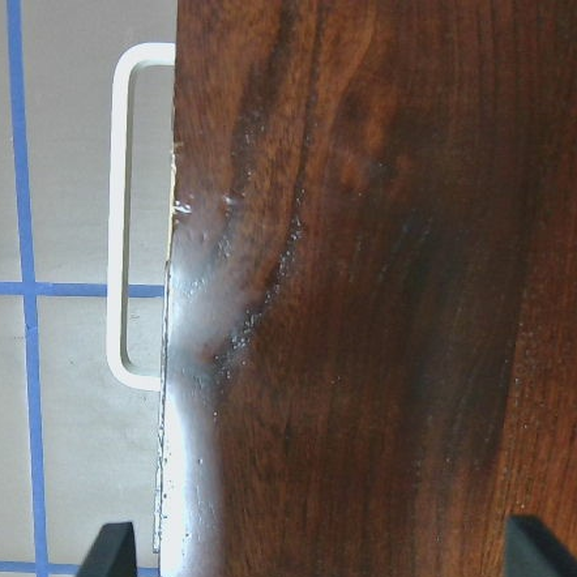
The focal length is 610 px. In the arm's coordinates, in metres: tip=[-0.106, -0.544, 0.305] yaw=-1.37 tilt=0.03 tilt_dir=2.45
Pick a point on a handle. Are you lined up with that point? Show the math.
Handle: at (124, 222)
Going straight down, the gripper lands at: (304, 419)
Error right in the picture ~ -0.087 m
Error up in the picture ~ 0.086 m
Picture right, in the arm's axes = (cos(yaw), sin(yaw)) = (cos(-1.37), sin(-1.37)) = (0.199, -0.980)
Picture up, in the arm's axes = (-sin(yaw), cos(yaw)) = (0.980, 0.199)
Move = error right * picture right + error up * picture up = -0.087 * (0.199, -0.980) + 0.086 * (0.980, 0.199) = (0.067, 0.102) m
Target = tip + move = (-0.106, -0.544) + (0.067, 0.102) = (-0.039, -0.442) m
Distance to move = sqrt(0.067**2 + 0.102**2) = 0.122 m
Lined up (within 0.02 m)? 0.122 >= 0.02, so no
